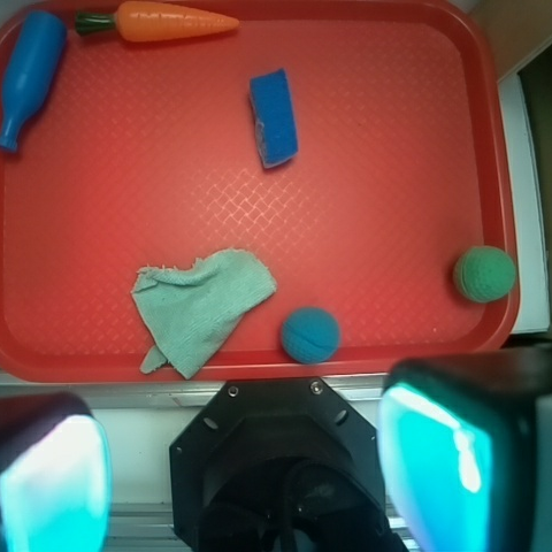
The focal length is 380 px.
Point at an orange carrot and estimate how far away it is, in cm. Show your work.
Location: (167, 20)
Opposite edges: (76, 21), (238, 21)
Apparent span = 238 − 76 = 162 px
Real span ≈ 12.5 cm
Distance = focal length × real span ÷ apparent span = 380 × 12.5 ÷ 162 = 29.3 cm
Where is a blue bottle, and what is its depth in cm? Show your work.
Location: (25, 70)
Opposite edges: (5, 73), (49, 89)
Apparent span = √((49 − 5)² + (89 − 73)²) = 47 px
Real span ≈ 3.5 cm
Distance = focal length × real span ÷ apparent span = 380 × 3.5 ÷ 47 = 28.3 cm
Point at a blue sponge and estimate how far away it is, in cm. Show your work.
Location: (274, 116)
Opposite edges: (266, 73), (282, 162)
Apparent span = √((282 − 266)² + (162 − 73)²) = 90 px
Real span ≈ 6.8 cm
Distance = focal length × real span ÷ apparent span = 380 × 6.8 ÷ 90 = 28.7 cm
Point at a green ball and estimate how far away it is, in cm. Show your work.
Location: (484, 274)
Opposite edges: (453, 274), (516, 274)
Apparent span = 516 − 453 = 63 px
Real span ≈ 4.4 cm
Distance = focal length × real span ÷ apparent span = 380 × 4.4 ÷ 63 = 26.5 cm
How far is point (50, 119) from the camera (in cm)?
29.1
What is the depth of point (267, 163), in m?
0.277
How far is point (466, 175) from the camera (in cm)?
29.9
